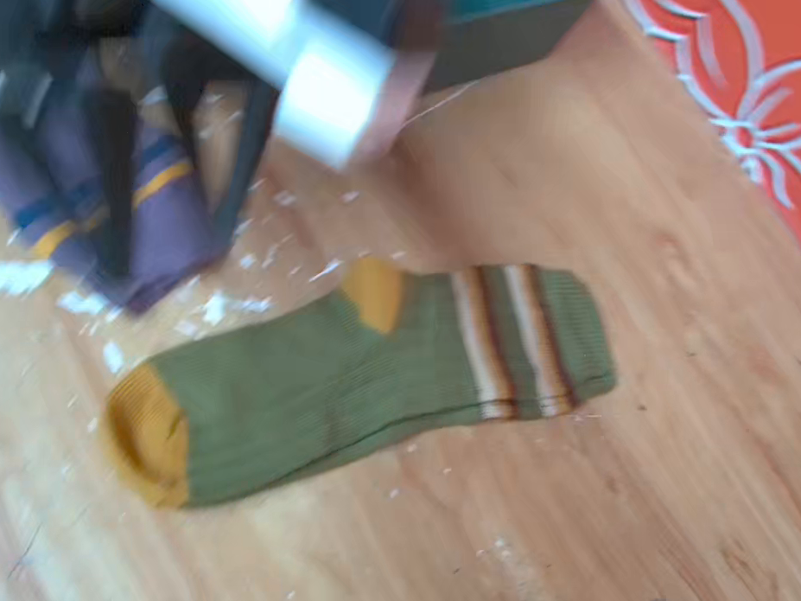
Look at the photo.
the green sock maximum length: 32.0 centimeters
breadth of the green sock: 9.4 centimeters
